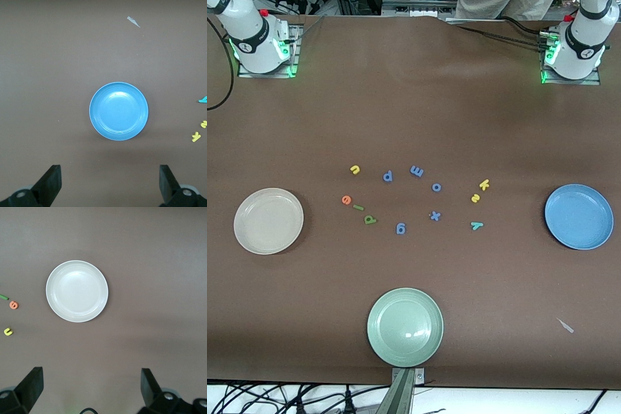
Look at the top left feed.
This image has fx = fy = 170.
Hey, is the blue plate at 118,111 within 0.67 meters of your fingertips right now?
Yes
